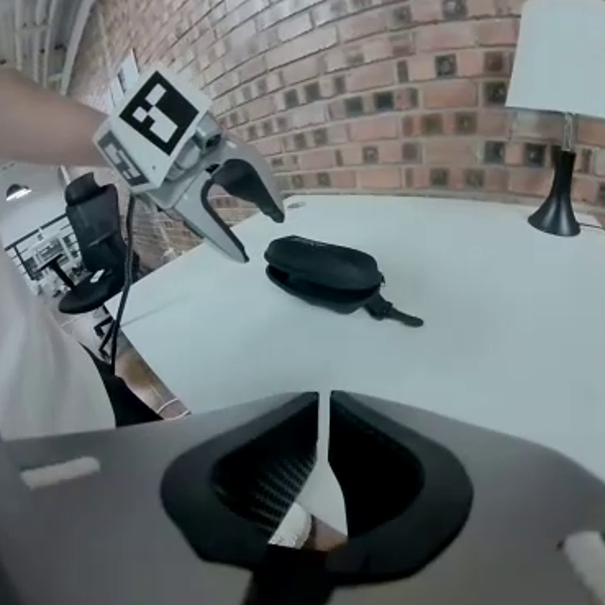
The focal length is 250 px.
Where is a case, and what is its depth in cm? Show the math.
Position in the image: (325, 271)
Endpoints: (338, 311), (352, 247)
Size in pixels = √((352 - 338)² + (311 - 247)²) = 66 px
Physical size ≈ 7.0 cm
Distance from the camera = focal length × physical size / size in pixels = 250 × 7.0 / 66 = 26.5 cm
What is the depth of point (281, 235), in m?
0.498
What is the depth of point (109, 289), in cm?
127.2
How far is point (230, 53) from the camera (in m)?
0.600
